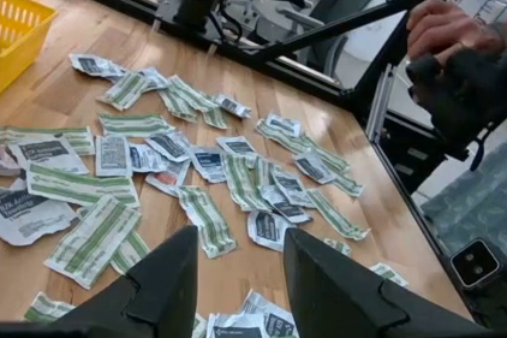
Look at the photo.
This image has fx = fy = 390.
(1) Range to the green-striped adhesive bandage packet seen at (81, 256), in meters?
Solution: 0.269
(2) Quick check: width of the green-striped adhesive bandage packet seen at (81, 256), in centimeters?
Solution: 3.4
